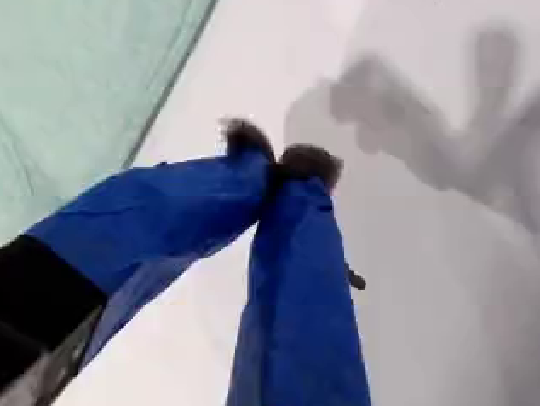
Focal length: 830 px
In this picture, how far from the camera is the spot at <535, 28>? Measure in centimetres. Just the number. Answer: 16.8
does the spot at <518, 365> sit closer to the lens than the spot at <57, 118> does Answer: yes
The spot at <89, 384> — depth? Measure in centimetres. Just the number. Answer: 30.0
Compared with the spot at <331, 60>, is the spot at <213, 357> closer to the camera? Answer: no
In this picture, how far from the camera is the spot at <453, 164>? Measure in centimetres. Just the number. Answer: 18.6
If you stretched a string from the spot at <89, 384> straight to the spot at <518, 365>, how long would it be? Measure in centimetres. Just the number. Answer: 16.9
